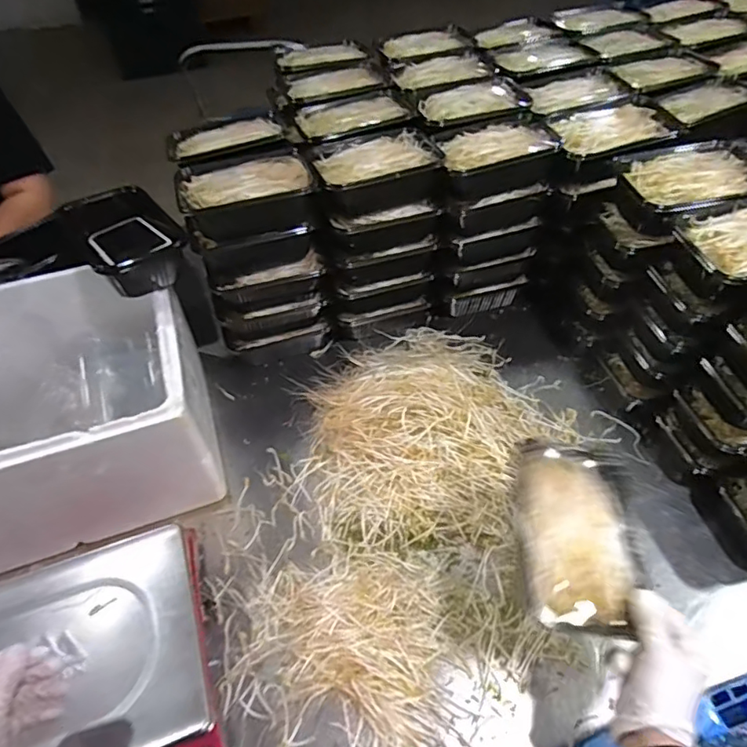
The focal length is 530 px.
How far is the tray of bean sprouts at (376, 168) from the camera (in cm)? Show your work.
Endpoints: (320, 186), (440, 158)
True span ≈ 18.8 cm
Span in pixels = √((440 - 320)² + (186 - 158)²) = 123 px
Depth = focal length · true span / span in pixels = 530 · 18.8 / 123 = 81.0 cm
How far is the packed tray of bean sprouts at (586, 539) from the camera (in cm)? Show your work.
Endpoints: (558, 442), (592, 633)
True span ≈ 18.7 cm
Span in pixels = √((592 - 558)² + (633 - 442)²) = 194 px
Depth = focal length · true span / span in pixels = 530 · 18.7 / 194 = 51.1 cm
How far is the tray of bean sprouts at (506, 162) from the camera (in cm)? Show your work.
Endpoints: (446, 172), (560, 143)
True span ≈ 18.1 cm
Span in pixels = √((560 - 446)² + (172 - 143)²) = 118 px
Depth = focal length · true span / span in pixels = 530 · 18.1 / 118 = 81.3 cm
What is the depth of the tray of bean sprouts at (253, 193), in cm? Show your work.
Endpoints: (179, 209), (314, 182)
True span ≈ 19.9 cm
Span in pixels = √((314 - 179)² + (209 - 182)²) = 138 px
Depth = focal length · true span / span in pixels = 530 · 19.9 / 138 = 76.4 cm
